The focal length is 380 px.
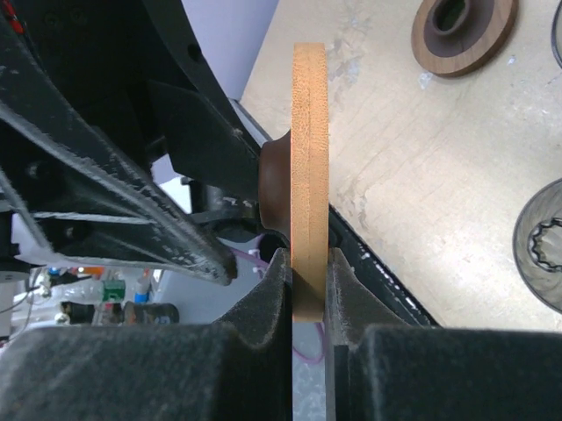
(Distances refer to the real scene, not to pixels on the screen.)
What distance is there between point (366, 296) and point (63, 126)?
4.31 inches

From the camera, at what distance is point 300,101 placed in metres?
0.118

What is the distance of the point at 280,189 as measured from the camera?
0.150m

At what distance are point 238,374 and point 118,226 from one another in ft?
0.444

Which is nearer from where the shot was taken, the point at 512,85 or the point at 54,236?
the point at 54,236

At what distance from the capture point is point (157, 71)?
172mm

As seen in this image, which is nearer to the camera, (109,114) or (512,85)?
(109,114)

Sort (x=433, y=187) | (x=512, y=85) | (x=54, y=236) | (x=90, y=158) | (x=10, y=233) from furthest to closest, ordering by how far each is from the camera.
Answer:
(x=10, y=233) → (x=433, y=187) → (x=512, y=85) → (x=54, y=236) → (x=90, y=158)

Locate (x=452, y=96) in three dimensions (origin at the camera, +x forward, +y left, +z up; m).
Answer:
(0.352, -0.164, 0.109)

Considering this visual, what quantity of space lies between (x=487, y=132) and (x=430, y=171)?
0.211 ft

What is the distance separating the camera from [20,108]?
0.123m

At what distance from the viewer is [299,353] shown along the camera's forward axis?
60 mm

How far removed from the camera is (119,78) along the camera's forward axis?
17.1 centimetres

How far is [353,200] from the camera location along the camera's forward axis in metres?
0.448

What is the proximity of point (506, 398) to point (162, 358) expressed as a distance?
1.12 inches

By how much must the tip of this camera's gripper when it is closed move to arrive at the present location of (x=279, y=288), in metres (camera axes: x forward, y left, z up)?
(-0.049, 0.012, -0.003)

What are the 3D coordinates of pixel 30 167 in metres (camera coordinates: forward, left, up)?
(0.147, 0.091, 0.015)

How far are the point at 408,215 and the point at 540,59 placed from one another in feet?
0.580

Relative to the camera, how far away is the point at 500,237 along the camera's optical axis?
0.307 metres

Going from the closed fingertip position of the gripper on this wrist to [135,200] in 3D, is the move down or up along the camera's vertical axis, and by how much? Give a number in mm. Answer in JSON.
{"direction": "up", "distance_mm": 21}

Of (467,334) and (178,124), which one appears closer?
(467,334)

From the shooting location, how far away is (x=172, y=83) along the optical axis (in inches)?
6.76

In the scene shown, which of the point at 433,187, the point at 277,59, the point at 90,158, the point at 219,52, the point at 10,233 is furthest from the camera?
the point at 219,52

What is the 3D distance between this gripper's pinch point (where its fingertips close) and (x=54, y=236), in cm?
10.3

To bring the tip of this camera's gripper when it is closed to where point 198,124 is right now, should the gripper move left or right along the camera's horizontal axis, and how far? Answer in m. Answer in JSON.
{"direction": "left", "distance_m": 0.049}

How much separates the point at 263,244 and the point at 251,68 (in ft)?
1.077

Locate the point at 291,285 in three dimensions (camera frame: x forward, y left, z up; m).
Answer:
(0.102, -0.003, -0.020)
